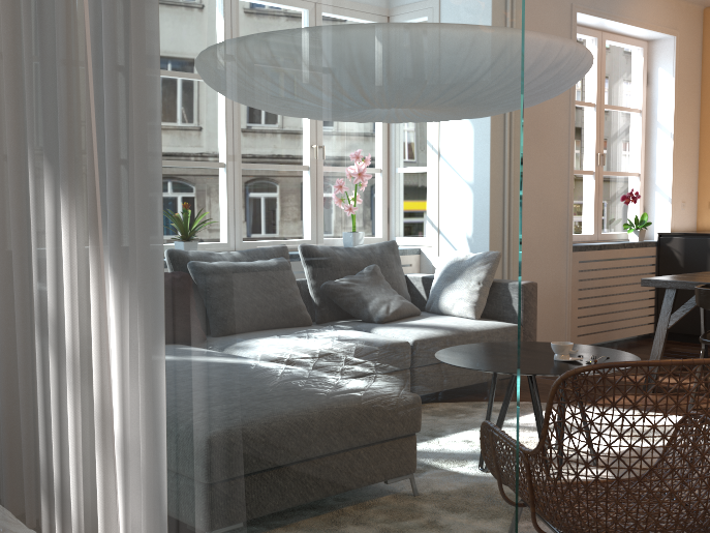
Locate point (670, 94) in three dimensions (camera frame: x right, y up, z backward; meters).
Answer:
(2.62, 1.42, -7.65)

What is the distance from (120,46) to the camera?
96.7 inches

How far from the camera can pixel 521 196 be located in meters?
1.64

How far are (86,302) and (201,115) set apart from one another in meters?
1.34

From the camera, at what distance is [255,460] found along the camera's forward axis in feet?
7.43

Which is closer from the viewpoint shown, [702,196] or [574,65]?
[574,65]

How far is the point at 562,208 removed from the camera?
6647 millimetres

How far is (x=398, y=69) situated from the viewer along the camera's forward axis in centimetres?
184

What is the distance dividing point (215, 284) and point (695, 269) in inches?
229

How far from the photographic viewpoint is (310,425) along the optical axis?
2.10 m

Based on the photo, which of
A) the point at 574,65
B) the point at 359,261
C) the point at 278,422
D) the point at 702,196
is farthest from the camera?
the point at 702,196

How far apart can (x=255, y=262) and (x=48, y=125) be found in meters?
1.19

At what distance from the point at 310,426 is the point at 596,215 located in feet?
18.7

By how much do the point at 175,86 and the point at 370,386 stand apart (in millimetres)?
1028

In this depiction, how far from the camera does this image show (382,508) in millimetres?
1933

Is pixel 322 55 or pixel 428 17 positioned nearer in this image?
pixel 428 17

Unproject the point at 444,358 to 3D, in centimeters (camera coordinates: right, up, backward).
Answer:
(18, -18, -178)

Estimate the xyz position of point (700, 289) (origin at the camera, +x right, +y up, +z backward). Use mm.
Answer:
(1824, -121, -4834)

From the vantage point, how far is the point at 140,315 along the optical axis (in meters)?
2.37

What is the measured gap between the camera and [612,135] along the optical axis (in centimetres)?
5307

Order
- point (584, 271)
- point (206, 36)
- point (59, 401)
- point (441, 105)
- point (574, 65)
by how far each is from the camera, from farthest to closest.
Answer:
1. point (584, 271)
2. point (574, 65)
3. point (206, 36)
4. point (441, 105)
5. point (59, 401)

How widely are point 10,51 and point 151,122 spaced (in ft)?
4.51

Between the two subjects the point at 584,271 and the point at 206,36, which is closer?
the point at 206,36
